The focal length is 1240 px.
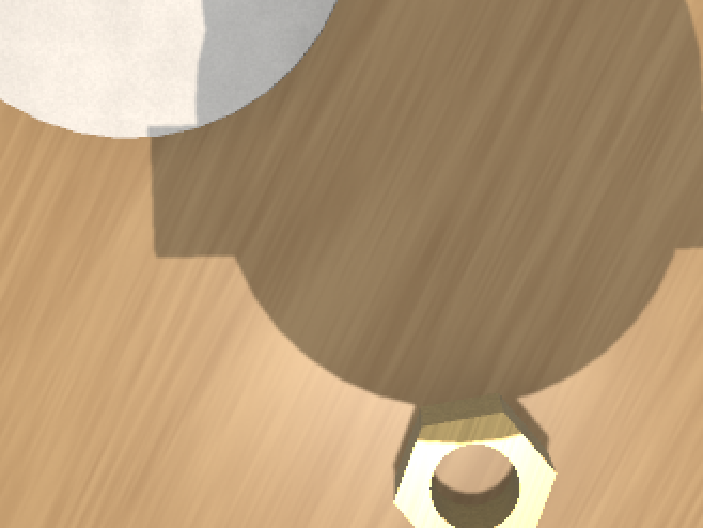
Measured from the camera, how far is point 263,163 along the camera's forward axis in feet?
0.947

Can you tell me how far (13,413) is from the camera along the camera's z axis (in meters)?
0.300

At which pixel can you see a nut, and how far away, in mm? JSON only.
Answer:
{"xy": [494, 516], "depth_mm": 288}

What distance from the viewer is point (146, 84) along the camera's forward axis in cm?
28.3

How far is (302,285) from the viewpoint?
0.293m

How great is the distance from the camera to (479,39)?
11.11 inches

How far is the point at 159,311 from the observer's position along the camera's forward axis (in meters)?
0.295

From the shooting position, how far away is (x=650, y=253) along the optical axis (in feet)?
0.945

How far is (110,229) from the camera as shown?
29.3cm
